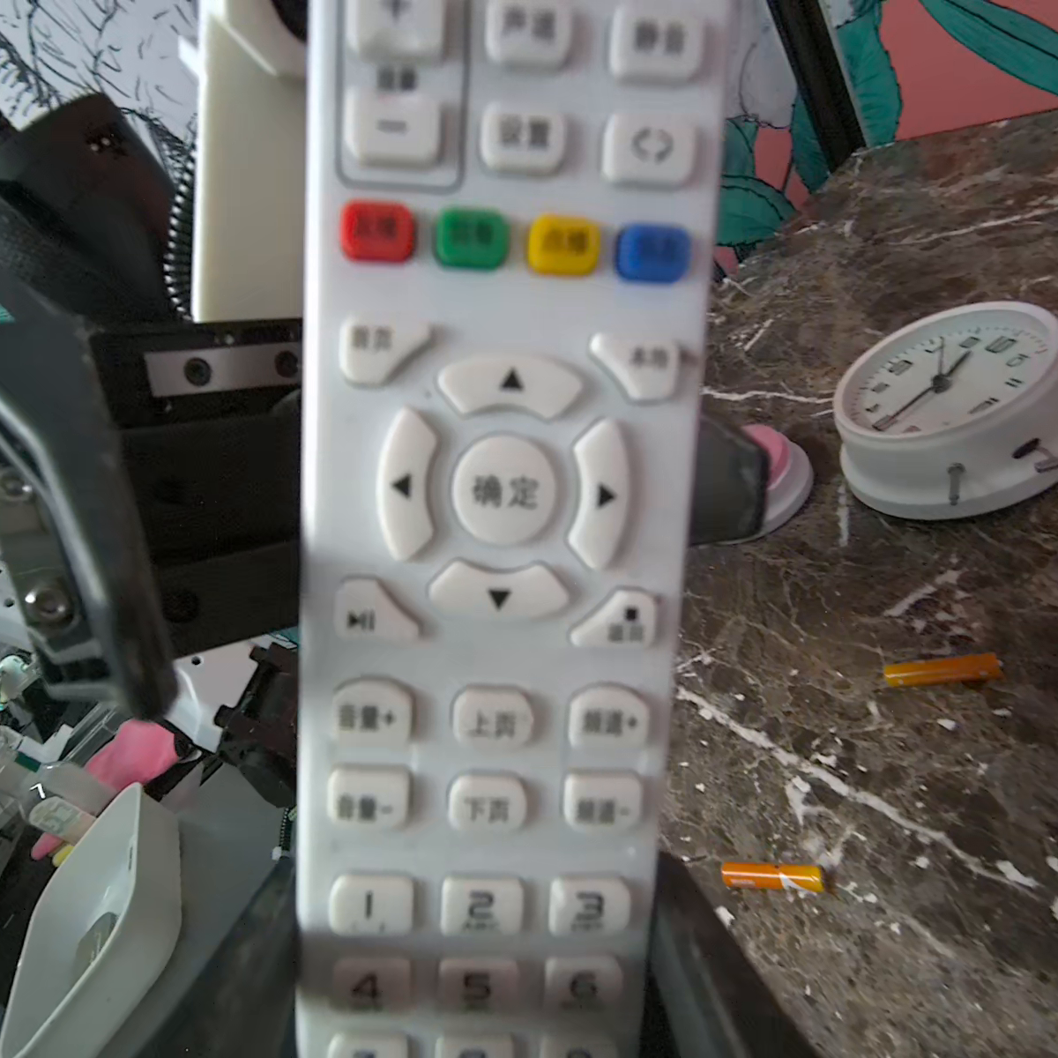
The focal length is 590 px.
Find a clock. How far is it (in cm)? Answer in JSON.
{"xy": [964, 409], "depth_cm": 30.7}
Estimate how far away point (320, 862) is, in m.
0.074
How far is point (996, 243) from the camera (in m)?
0.425
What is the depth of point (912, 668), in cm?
28.0
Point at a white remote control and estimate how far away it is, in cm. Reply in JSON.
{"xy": [517, 126], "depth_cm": 6.5}
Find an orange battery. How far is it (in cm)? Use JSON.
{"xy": [747, 875], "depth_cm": 27.4}
